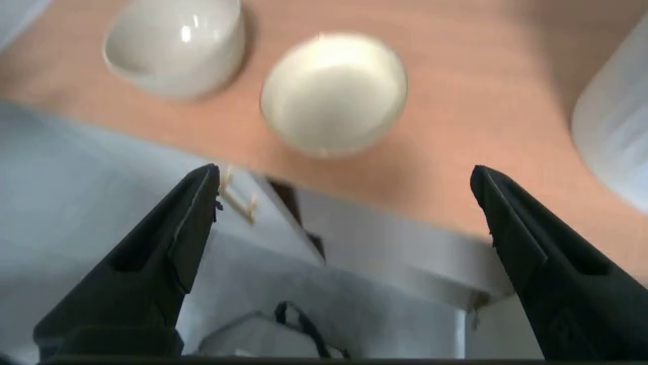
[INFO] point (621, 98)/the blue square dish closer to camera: not in frame
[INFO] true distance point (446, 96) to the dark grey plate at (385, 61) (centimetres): not in this picture
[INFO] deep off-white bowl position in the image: (174, 43)
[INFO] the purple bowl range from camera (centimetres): no purple bowl in this image
